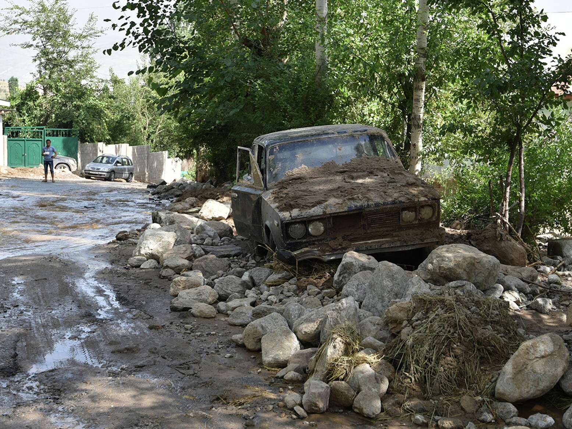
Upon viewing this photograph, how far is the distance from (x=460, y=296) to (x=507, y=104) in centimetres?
437

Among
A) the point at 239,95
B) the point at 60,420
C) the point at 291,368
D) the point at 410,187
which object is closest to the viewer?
the point at 60,420

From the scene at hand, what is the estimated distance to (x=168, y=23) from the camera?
49.9ft

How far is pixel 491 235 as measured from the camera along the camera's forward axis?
887 cm

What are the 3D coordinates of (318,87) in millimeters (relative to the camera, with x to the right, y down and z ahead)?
(648, -2552, 13859)

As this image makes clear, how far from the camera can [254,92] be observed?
1418 centimetres

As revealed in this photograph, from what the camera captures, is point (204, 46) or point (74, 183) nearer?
point (204, 46)

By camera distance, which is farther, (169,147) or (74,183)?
(169,147)

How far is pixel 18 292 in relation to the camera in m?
8.12

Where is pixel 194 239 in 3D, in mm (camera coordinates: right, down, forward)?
(-1491, 408, 11174)

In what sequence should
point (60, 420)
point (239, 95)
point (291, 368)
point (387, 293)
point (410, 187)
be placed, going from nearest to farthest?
point (60, 420)
point (291, 368)
point (387, 293)
point (410, 187)
point (239, 95)

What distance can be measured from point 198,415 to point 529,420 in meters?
2.11

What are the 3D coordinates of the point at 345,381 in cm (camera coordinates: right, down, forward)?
(42, 117, 486)

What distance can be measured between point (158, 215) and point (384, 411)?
29.2 ft

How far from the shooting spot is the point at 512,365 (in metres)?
4.56

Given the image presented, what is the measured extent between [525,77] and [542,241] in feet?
10.0

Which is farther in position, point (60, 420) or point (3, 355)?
point (3, 355)

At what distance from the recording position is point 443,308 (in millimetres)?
5443

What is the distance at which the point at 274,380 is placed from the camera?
528cm

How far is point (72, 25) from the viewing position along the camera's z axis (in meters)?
47.3

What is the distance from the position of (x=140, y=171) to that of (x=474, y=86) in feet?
113

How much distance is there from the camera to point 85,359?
5.73 metres

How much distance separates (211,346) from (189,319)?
981mm
